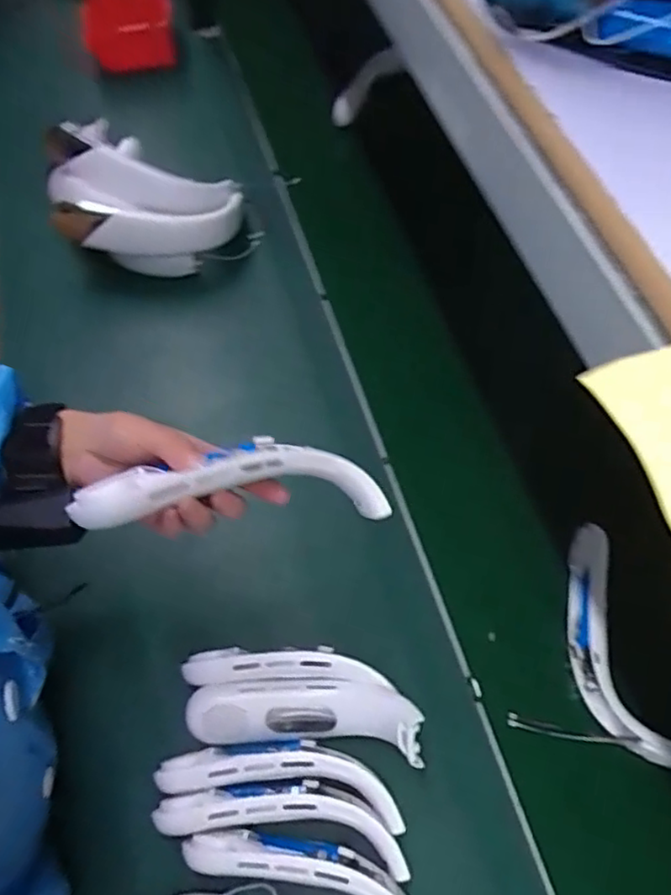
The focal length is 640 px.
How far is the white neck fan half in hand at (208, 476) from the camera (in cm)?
40.3
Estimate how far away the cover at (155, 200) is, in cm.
78.2
